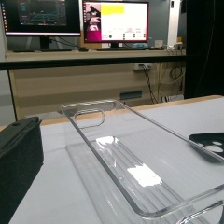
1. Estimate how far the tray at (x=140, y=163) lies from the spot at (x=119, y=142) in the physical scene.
Roughly 7.5 centimetres.
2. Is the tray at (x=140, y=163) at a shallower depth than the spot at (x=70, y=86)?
Yep.
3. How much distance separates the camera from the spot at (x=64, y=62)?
That's 111.3 centimetres.
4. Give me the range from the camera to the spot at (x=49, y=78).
Its depth is about 142.3 centimetres.
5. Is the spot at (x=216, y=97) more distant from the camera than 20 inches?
Yep.
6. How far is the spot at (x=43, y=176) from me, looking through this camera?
Looks like 28.2 centimetres.
